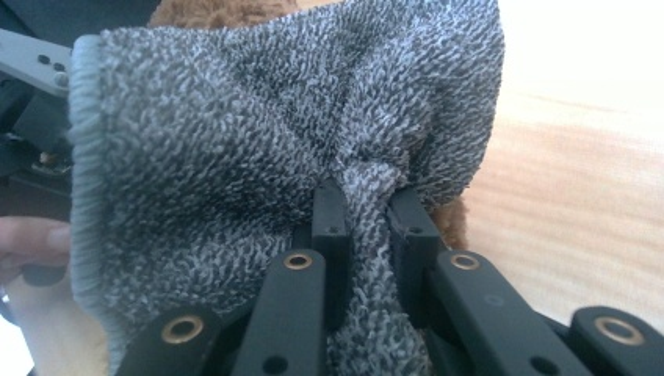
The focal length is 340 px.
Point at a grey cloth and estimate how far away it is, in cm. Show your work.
Location: (274, 140)
Endpoints: (72, 188), (464, 188)
Span in pixels = 464 - 72 = 392 px
Physical span ~ 11.0 cm
Depth = focal length * physical span / span in pixels = 340 * 11.0 / 392 = 9.5 cm
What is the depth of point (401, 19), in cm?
9.8
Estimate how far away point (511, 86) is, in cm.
24.1
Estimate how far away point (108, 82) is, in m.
0.08
